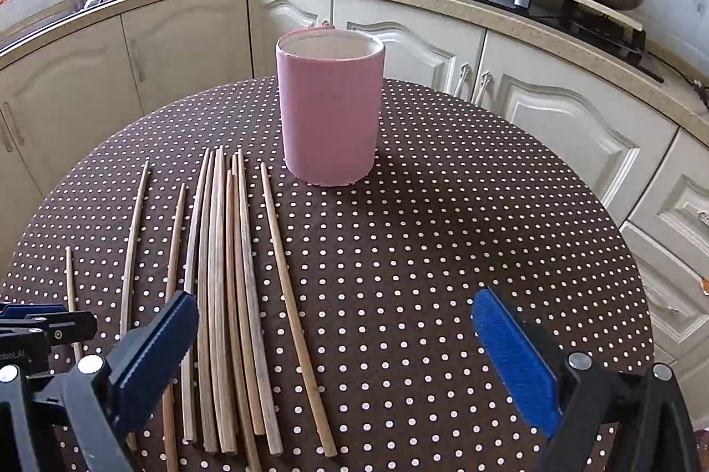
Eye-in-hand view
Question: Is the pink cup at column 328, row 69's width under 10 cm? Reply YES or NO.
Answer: YES

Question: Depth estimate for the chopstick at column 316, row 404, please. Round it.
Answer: 15 cm

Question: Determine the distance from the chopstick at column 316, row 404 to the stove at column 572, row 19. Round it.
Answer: 87 cm

